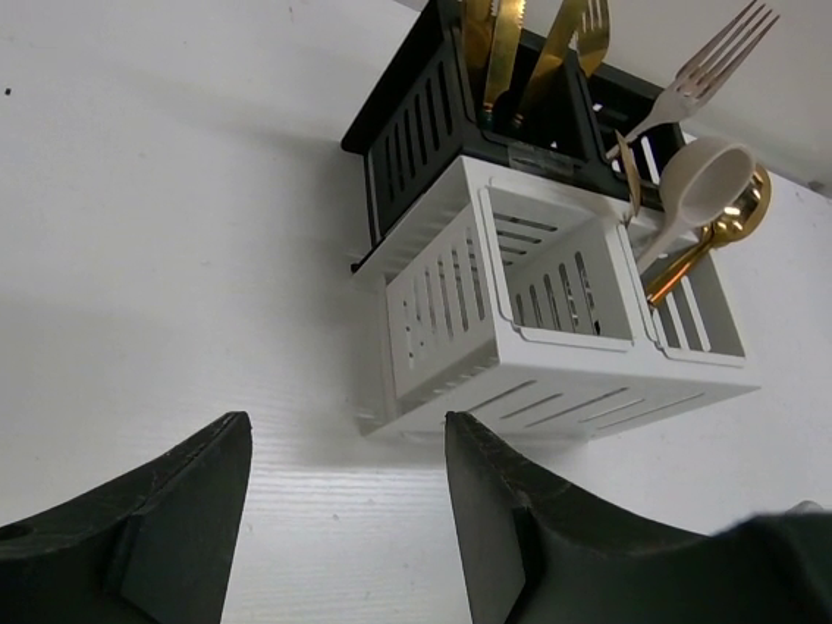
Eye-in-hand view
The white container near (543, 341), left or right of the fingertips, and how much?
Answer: right by 8cm
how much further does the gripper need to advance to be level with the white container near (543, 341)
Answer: about 8cm
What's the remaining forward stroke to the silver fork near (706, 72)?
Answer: about 29cm
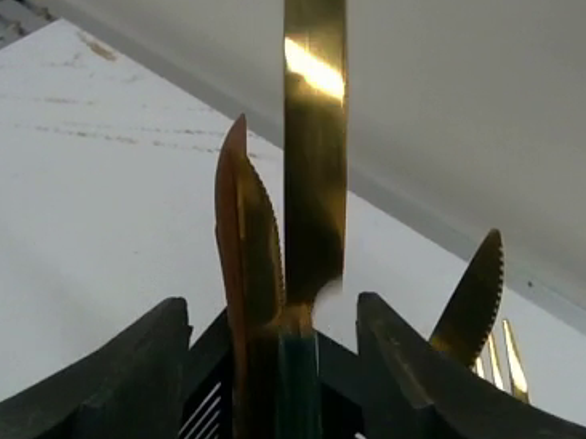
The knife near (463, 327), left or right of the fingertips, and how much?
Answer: right by 5cm
